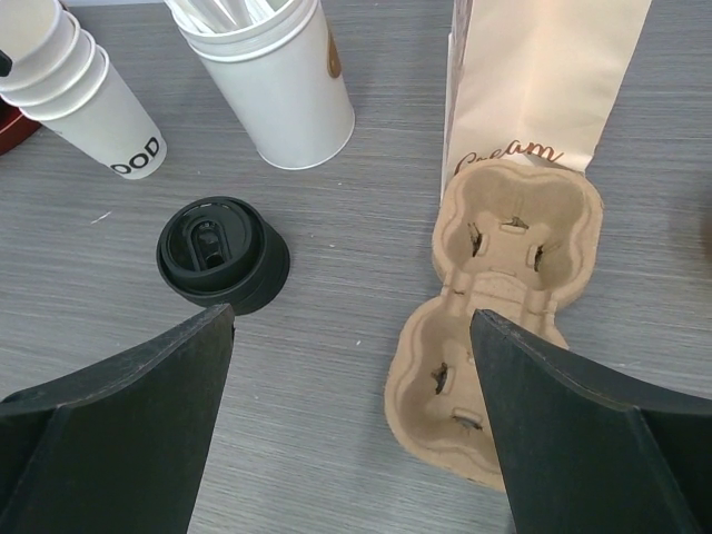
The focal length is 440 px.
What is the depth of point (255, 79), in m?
0.325
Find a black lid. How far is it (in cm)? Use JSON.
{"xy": [218, 253], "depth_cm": 32.9}
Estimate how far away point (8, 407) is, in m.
0.064
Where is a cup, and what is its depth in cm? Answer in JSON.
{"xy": [105, 121], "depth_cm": 38.7}
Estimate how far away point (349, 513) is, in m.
0.299
